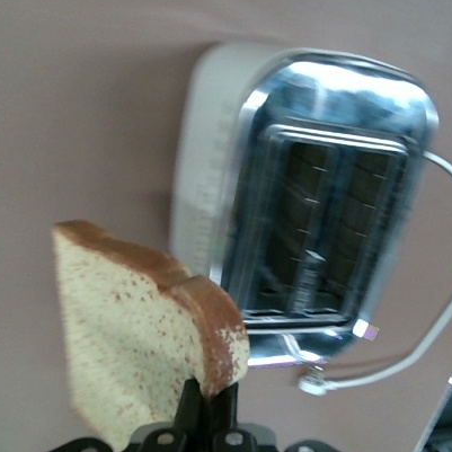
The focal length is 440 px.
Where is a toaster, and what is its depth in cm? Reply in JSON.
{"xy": [304, 141], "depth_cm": 28.7}
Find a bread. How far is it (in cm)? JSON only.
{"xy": [150, 325], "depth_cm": 17.0}
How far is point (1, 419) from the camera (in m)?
0.523
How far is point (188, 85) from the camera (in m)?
0.424
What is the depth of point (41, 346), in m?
0.497
